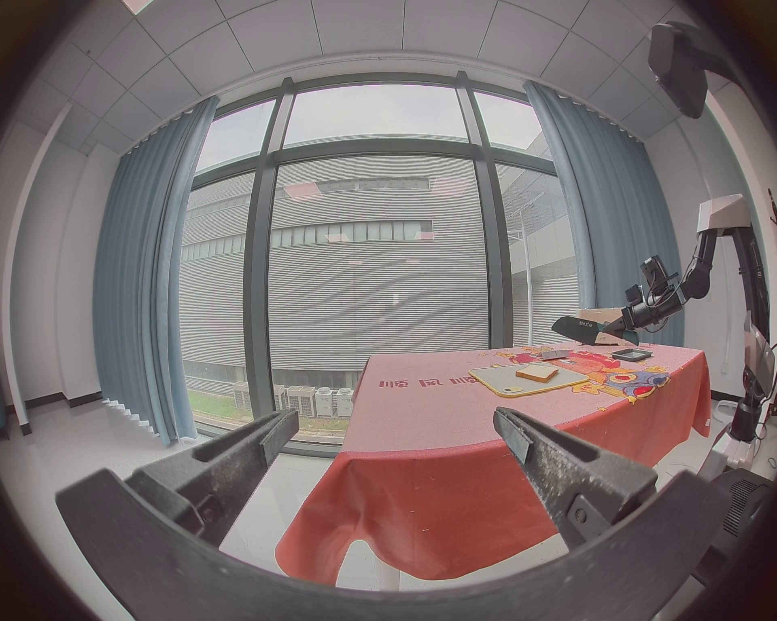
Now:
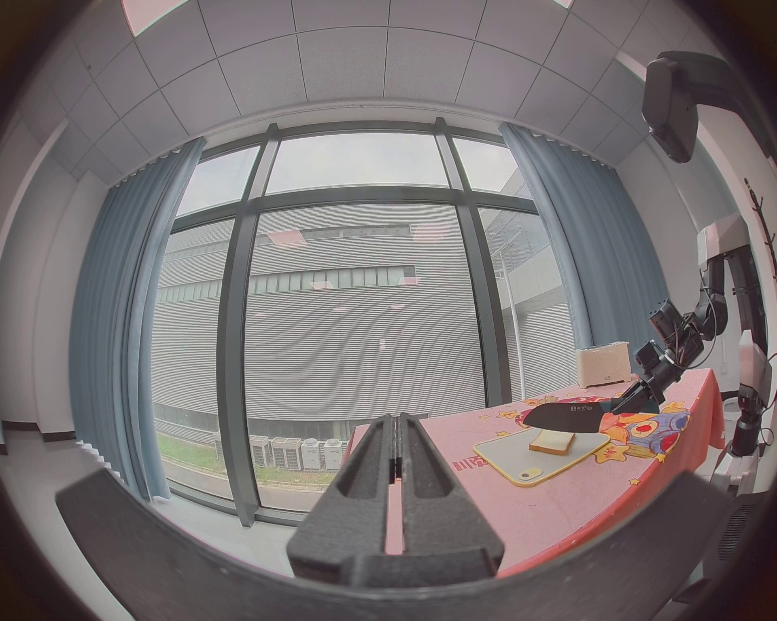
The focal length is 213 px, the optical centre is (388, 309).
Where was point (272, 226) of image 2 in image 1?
[290, 178]
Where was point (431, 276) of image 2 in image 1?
[447, 232]
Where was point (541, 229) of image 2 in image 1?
[560, 191]
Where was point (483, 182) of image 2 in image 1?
[504, 138]
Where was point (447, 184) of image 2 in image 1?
[466, 139]
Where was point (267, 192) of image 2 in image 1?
[285, 144]
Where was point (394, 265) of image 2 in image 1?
[410, 219]
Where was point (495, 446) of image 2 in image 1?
[488, 372]
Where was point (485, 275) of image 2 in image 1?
[497, 230]
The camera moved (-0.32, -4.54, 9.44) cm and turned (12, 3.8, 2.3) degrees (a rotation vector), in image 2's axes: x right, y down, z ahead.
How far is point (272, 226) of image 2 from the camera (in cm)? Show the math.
Same point in image 1: (290, 178)
Lens distortion: too large to triangulate
Depth by eye ~ 123.8 cm
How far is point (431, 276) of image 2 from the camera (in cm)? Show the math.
Same point in image 1: (447, 232)
Lens distortion: small
Without the rotation = (447, 232) rotated by (-12, -3.8, -2.3) degrees = (427, 278)
Disparity in x = 427 - 431 = -4 px, too small to triangulate
Depth by eye ~ 124.6 cm
